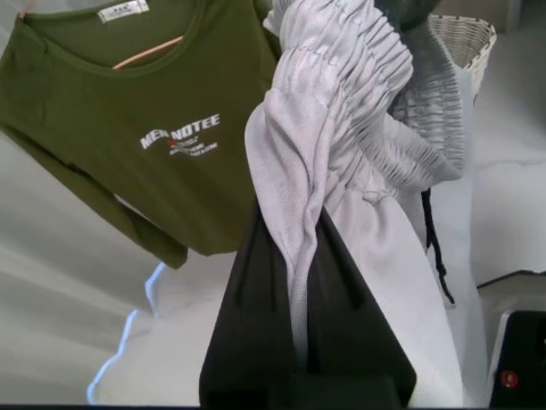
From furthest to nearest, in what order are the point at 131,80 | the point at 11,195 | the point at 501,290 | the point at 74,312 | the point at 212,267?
the point at 212,267
the point at 74,312
the point at 11,195
the point at 501,290
the point at 131,80

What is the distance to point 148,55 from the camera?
0.494 m

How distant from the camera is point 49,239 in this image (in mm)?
1047

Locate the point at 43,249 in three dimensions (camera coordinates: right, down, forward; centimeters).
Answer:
(-67.0, 13.2, 103.4)

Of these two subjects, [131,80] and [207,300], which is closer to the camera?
[131,80]

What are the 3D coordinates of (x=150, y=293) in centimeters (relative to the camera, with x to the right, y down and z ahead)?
(-48.0, 34.8, 142.4)

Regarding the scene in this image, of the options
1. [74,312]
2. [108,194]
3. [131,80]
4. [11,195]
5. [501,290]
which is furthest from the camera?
[74,312]

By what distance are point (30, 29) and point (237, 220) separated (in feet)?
1.640

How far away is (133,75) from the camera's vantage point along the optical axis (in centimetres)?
50.5

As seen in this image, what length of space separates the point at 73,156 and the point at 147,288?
959 millimetres

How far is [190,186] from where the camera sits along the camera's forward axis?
0.694m

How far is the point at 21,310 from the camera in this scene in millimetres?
1017

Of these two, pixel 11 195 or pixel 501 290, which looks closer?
pixel 501 290

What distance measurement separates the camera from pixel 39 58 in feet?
1.498

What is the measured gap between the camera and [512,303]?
0.756 m

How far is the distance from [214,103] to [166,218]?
279mm

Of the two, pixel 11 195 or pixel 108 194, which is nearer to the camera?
pixel 108 194

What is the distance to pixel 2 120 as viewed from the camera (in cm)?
49.9

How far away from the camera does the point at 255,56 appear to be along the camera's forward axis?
0.529 metres

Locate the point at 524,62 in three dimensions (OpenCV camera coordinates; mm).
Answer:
(912, -517, 1363)

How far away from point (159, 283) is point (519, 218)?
1.253m

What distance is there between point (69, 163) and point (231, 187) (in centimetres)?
29.0

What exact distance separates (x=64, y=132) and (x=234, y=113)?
26.4cm
